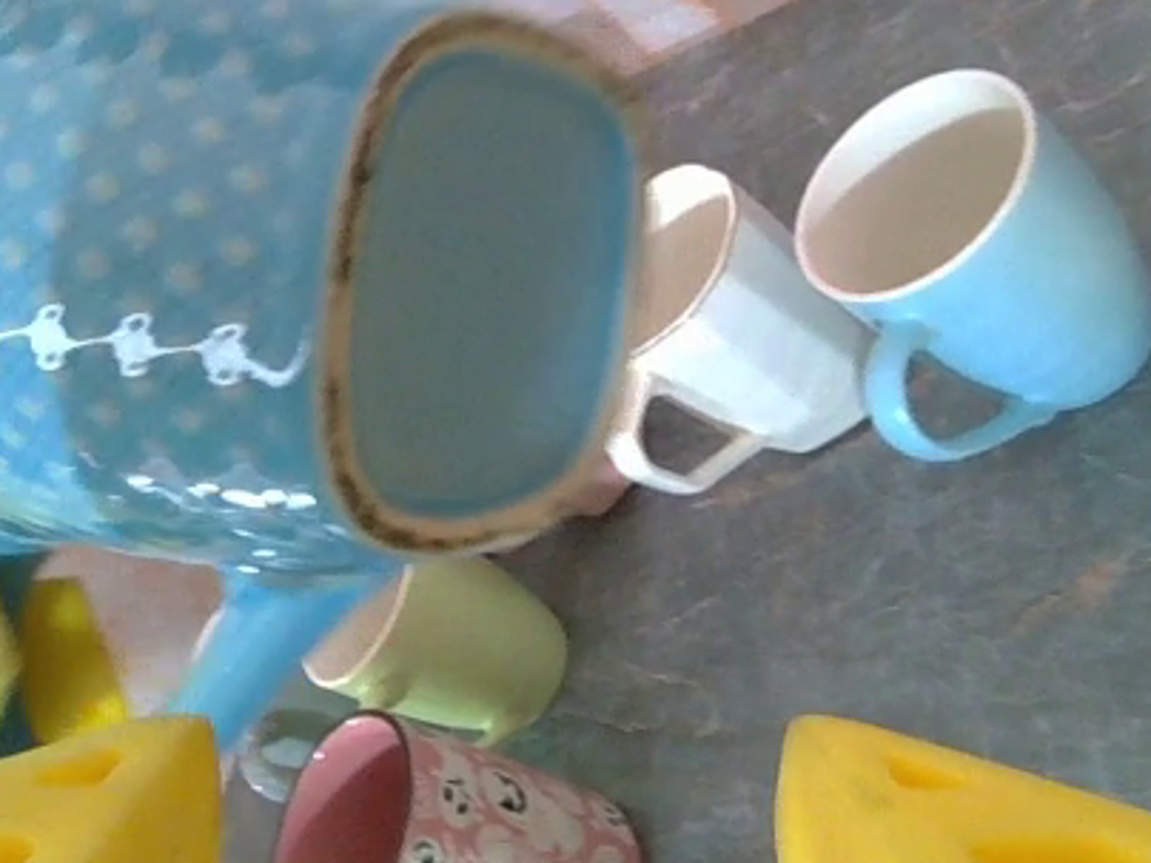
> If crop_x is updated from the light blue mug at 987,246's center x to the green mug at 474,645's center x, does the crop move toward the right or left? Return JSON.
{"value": "left"}
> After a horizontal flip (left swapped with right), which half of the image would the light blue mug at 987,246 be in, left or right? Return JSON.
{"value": "left"}
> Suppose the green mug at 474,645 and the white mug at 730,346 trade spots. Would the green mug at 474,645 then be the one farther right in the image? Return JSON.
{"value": "yes"}
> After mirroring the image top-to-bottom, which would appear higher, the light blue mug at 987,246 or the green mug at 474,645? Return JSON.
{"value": "the green mug"}
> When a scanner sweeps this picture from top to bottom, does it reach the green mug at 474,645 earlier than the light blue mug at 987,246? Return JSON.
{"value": "no"}
